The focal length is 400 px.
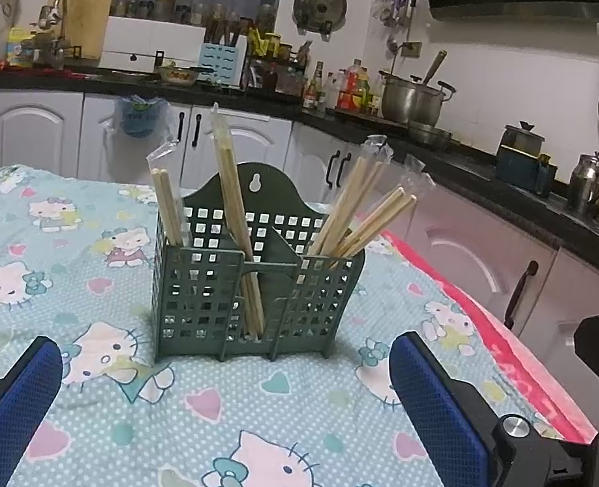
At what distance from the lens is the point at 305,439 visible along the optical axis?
28.0 cm

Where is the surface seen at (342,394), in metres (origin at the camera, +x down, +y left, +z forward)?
(0.132, -0.042, 0.338)

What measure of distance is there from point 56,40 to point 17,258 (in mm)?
1565

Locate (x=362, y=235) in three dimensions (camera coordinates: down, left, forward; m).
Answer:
(-0.007, -0.056, 0.356)

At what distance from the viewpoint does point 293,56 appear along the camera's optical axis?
194.9 centimetres

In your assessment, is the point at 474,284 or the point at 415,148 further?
the point at 415,148

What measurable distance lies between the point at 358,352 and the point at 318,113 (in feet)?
4.36

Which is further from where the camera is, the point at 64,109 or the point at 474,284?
the point at 64,109

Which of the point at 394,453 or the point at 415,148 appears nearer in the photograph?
the point at 394,453

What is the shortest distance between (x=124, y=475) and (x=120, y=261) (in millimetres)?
301

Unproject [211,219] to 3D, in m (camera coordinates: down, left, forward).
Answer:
(-0.022, 0.080, 0.363)

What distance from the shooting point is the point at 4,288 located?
12.98 inches

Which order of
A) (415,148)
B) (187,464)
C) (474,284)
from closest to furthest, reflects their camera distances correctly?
(187,464)
(474,284)
(415,148)

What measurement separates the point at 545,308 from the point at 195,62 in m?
1.84

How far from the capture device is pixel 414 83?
125.9 cm

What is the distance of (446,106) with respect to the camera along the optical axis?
5.054 ft

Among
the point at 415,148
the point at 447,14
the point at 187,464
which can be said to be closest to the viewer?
the point at 187,464

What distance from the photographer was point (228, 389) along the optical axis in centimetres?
31.1

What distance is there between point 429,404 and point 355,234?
10.59 inches

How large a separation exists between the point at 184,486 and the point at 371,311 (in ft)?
1.08

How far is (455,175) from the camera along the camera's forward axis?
77.9 cm

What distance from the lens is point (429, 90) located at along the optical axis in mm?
1258

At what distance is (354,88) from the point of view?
69.13 inches
